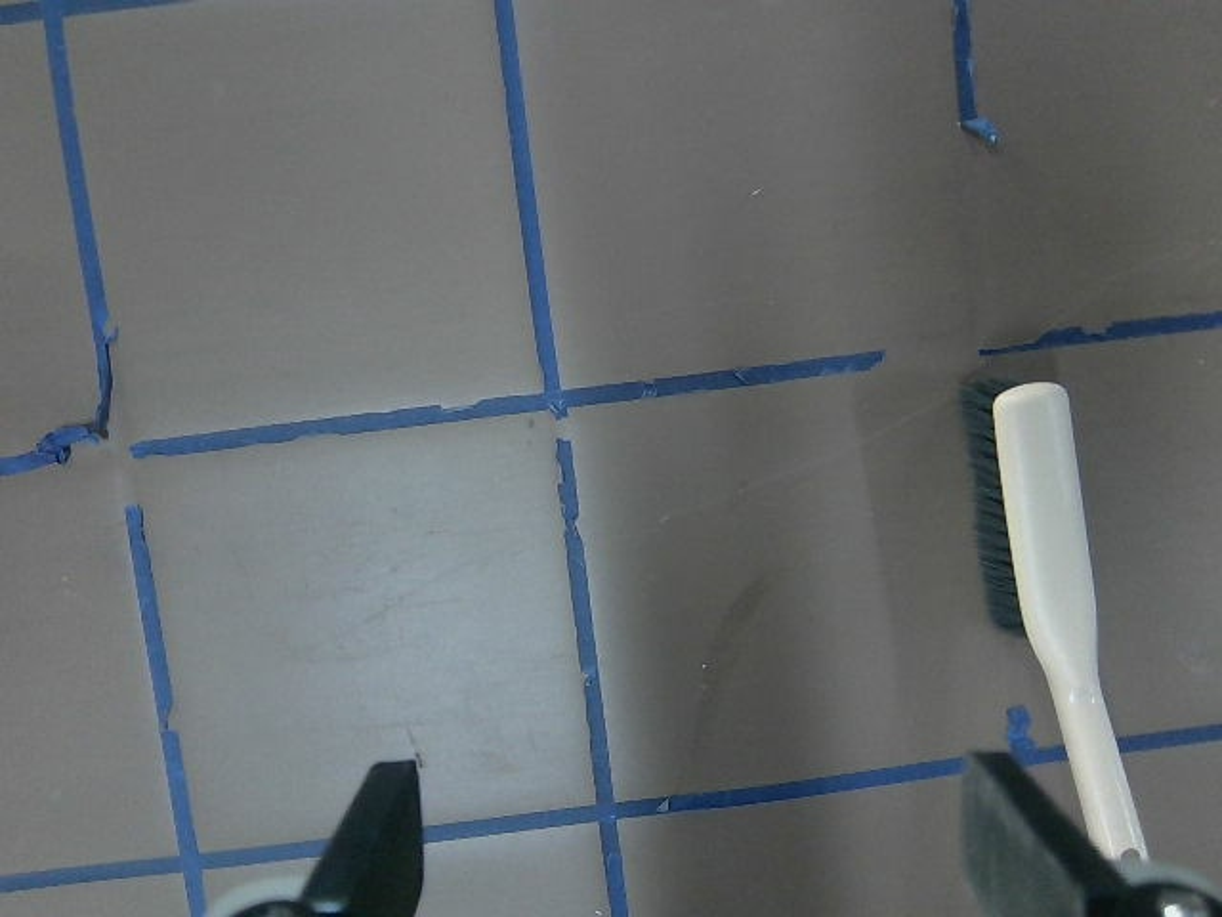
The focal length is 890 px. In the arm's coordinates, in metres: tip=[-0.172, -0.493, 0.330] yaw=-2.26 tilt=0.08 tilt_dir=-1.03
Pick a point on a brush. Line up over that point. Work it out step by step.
Brush: pixel (1041, 581)
Where the gripper would land: (627, 542)
Offset right in the picture ≈ 0.206 m
Offset up in the picture ≈ -0.017 m
Picture right, in the arm's axes = (cos(yaw), sin(yaw)) = (cos(-2.26), sin(-2.26)) = (-0.636, -0.772)
Picture up, in the arm's axes = (-sin(yaw), cos(yaw)) = (0.772, -0.636)
Move = offset right * picture right + offset up * picture up = 0.206 * (-0.636, -0.772) + (-0.017) * (0.772, -0.636) = (-0.144, -0.148) m
New position = tip + move = (-0.172, -0.493) + (-0.144, -0.148) = (-0.316, -0.641) m
Length of the move = sqrt((-0.144)^2 + (-0.148)^2) = 0.206 m
Lined up to begin with (within 0.02 m)? 0.206 >= 0.02, so no
